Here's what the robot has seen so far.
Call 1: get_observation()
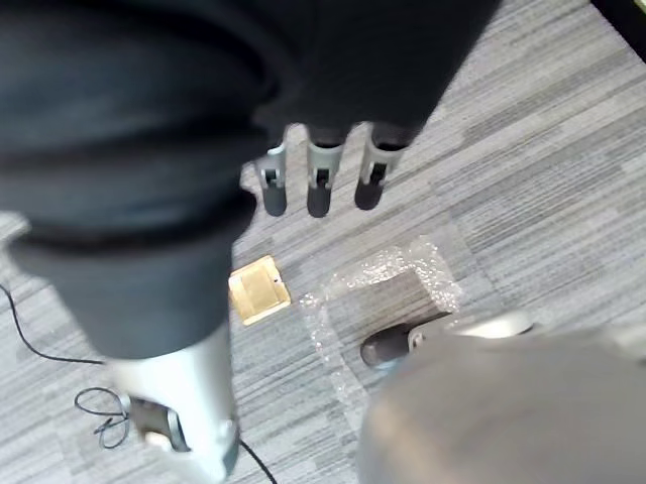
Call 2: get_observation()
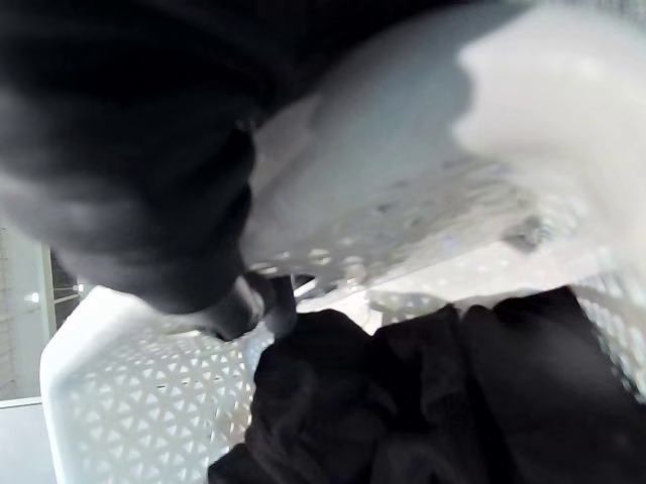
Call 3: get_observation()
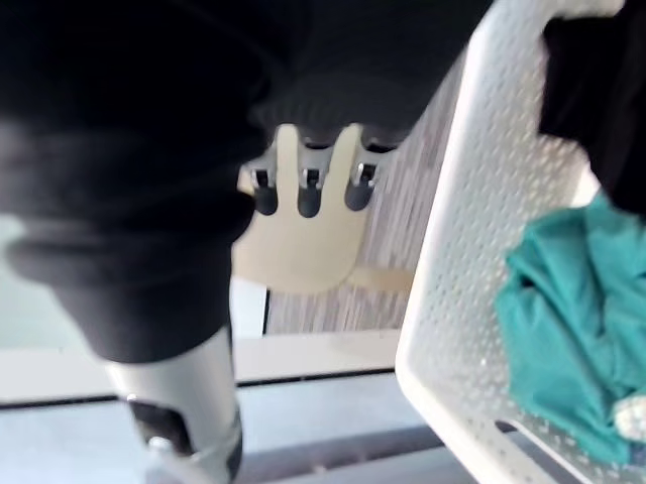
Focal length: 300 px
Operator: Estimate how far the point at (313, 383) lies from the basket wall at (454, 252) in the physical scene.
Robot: Approx. 27.4 centimeters
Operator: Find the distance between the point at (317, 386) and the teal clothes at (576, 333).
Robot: Approx. 31.2 centimeters
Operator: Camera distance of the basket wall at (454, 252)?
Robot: Approx. 29.0 centimeters
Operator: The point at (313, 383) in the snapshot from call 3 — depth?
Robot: Approx. 43.9 centimeters
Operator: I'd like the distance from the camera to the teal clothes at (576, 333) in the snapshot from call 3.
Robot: Approx. 24.2 centimeters
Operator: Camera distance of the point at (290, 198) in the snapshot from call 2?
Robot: Approx. 7.8 centimeters
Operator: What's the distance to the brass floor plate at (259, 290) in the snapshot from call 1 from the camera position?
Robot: Approx. 66.6 centimeters
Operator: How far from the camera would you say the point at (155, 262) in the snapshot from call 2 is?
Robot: Approx. 6.3 centimeters
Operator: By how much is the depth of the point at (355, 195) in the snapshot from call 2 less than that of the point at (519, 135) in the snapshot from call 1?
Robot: 53.0 centimeters
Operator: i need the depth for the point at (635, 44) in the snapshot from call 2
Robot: Approx. 4.9 centimeters
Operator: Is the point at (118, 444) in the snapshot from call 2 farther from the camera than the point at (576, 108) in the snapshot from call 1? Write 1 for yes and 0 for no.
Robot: 0
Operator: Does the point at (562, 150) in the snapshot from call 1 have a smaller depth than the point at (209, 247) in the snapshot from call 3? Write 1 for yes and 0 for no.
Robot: 0
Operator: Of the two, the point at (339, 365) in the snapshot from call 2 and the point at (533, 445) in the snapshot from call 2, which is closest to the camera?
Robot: The point at (533, 445) in the snapshot from call 2
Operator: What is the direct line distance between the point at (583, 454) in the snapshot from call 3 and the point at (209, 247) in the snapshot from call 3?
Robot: Approx. 32.7 centimeters
